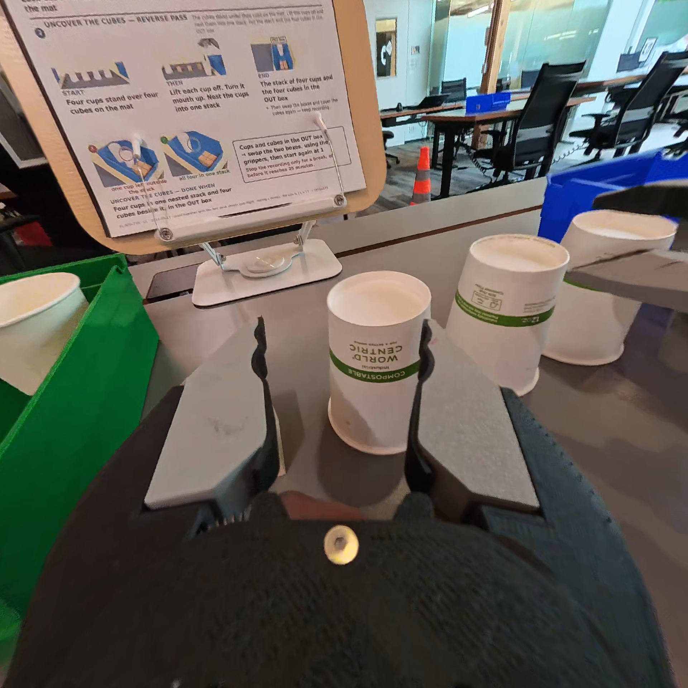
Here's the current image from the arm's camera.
<question>Out of the upside-down cups located at (376, 357) and the grey table located at (614, 465), which is closer in?</question>
<answer>the upside-down cups</answer>
<question>Compute the depth of the green box located at (67, 372) in camera coordinates.</question>
<answer>roughly 0.172 m</answer>
<question>Point (102, 38) and point (462, 472): which one is nearer to the camera?</question>
<answer>point (462, 472)</answer>
<question>What's the depth of point (220, 498) in this frame?</question>
<answer>roughly 0.062 m</answer>
<question>Depth of point (159, 238) minus depth of point (357, 623)?</question>
<answer>roughly 0.264 m</answer>
<question>depth of point (66, 223)</question>
<answer>roughly 1.503 m</answer>
<question>Checking: how far is point (152, 404) from my camera right now?</question>
<answer>roughly 0.273 m</answer>
